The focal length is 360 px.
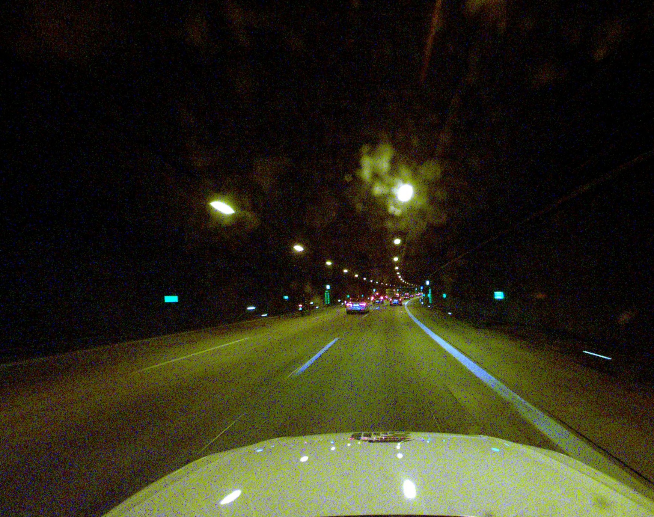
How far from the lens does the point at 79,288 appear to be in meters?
13.9

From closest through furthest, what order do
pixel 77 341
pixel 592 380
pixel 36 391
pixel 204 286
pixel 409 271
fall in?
pixel 592 380
pixel 36 391
pixel 77 341
pixel 204 286
pixel 409 271

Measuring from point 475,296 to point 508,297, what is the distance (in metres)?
6.45

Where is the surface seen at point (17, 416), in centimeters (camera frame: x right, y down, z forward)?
(-399, 206, 519)

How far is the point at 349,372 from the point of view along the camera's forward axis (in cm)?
700

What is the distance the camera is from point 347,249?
27.3 metres

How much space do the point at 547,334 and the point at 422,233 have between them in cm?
1023

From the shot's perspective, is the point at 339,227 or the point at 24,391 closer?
the point at 24,391

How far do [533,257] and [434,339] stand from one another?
4.86 meters

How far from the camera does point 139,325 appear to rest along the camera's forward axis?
16.6 meters

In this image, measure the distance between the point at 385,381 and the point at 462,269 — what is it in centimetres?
2136

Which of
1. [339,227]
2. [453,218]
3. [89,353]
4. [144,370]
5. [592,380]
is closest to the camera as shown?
[592,380]

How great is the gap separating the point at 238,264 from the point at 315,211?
13.4 metres

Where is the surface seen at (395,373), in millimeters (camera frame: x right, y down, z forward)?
(1335, 2173, 6706)

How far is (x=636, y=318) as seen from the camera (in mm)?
7139

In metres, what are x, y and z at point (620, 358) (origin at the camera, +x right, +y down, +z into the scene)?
(6.11, 2.03, 6.68)

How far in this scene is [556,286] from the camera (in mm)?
10779

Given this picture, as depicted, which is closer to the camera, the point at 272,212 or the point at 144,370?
the point at 144,370

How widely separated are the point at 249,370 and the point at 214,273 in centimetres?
1699

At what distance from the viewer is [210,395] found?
5.78 metres

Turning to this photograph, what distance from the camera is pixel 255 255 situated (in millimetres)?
28434

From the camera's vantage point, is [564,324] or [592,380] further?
[564,324]

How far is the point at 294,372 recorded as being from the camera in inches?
288
